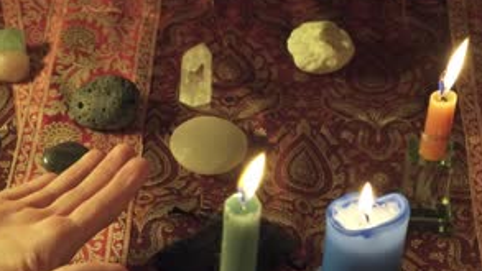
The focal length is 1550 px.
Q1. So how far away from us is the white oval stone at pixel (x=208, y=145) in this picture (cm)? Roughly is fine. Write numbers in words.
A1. one hundred eleven centimetres

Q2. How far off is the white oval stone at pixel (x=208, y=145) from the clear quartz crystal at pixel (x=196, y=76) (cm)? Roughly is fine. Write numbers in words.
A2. ten centimetres

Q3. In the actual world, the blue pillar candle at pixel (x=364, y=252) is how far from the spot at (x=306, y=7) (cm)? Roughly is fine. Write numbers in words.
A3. forty centimetres

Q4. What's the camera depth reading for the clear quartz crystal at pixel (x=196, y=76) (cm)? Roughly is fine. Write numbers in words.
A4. one hundred twenty centimetres

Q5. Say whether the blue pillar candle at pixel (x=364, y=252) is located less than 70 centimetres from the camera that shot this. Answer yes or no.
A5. no

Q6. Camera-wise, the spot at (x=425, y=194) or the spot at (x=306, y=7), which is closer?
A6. the spot at (x=425, y=194)

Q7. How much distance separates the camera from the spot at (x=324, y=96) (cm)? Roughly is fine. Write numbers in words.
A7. one hundred eighteen centimetres

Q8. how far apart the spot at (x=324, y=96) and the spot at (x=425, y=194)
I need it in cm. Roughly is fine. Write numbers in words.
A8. fifteen centimetres

